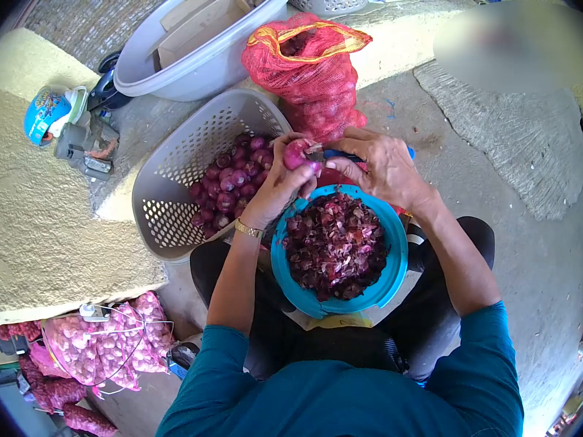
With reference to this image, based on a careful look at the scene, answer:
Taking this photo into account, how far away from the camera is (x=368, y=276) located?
2.259 ft

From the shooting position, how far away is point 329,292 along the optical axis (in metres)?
0.690

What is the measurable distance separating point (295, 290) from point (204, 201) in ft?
1.409

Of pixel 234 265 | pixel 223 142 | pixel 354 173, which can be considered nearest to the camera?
pixel 354 173

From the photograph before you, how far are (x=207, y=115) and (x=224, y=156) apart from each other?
0.615 ft

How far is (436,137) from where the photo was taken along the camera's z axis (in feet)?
2.446

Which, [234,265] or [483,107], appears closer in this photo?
[234,265]

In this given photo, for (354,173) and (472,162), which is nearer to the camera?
(354,173)

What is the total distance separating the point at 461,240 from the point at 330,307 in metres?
0.502

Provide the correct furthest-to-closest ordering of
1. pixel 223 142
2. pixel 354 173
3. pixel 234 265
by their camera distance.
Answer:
pixel 223 142
pixel 234 265
pixel 354 173

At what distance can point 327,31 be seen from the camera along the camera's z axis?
0.346 meters

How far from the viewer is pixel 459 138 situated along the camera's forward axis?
2.344 feet

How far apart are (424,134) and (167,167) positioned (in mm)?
941

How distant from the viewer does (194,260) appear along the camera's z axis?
411mm

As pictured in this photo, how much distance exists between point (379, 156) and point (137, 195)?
0.590 meters

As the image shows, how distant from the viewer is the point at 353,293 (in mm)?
688

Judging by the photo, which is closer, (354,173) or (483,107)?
(354,173)

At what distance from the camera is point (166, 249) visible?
0.524 m

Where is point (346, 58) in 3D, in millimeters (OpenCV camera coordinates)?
(128, -379, 423)

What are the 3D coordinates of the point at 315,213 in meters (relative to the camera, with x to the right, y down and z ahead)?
(0.070, -0.015, 0.669)

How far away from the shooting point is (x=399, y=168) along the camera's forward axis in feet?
0.789

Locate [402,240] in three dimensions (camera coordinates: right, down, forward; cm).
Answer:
(31.6, 6.2, 58.6)

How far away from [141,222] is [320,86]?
55.8 cm
